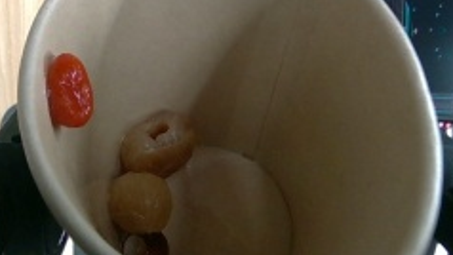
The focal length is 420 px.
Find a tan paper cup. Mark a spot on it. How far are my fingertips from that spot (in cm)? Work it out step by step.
Where the fingertips would meet: at (199, 96), depth ~ 11.2 cm
Tan paper cup: at (221, 27), depth ~ 12.0 cm
Forward = object depth - fingertip depth = 12.0 - 11.2 = 0.8 cm
Right of the fingertips ~ 0.7 cm
Down from the fingertips ~ -1.9 cm
Total distance = sqrt(forward**2 + right**2 + down**2) = sqrt(0.8**2 + 0.7**2 + (-1.9)**2) = 2.2 cm
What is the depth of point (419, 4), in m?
1.52
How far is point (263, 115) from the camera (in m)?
0.13
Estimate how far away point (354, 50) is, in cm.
8.9
